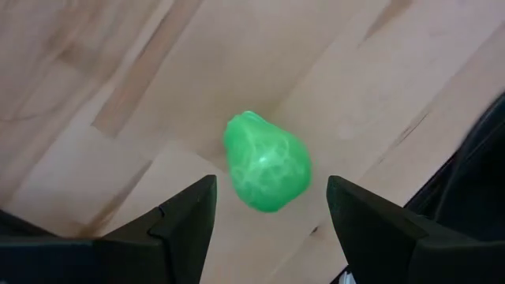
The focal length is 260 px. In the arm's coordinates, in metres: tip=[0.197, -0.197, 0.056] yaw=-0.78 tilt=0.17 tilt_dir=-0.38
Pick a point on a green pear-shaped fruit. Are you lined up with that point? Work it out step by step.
Green pear-shaped fruit: at (265, 161)
Where the gripper would land: (269, 173)
Error right in the picture ≈ -0.002 m
Error up in the picture ≈ 0.005 m
Picture right, in the arm's axes = (cos(yaw), sin(yaw)) = (cos(-0.78), sin(-0.78)) = (0.711, -0.703)
Picture up, in the arm's axes = (-sin(yaw), cos(yaw)) = (0.703, 0.711)
Move = error right * picture right + error up * picture up = -0.002 * (0.711, -0.703) + 0.005 * (0.703, 0.711) = (0.002, 0.005) m
Target = tip + move = (0.197, -0.197) + (0.002, 0.005) = (0.199, -0.192) m
Distance to move = sqrt(0.002^2 + 0.005^2) = 0.005 m
Lined up (within 0.02 m)? 0.005 < 0.02, so yes
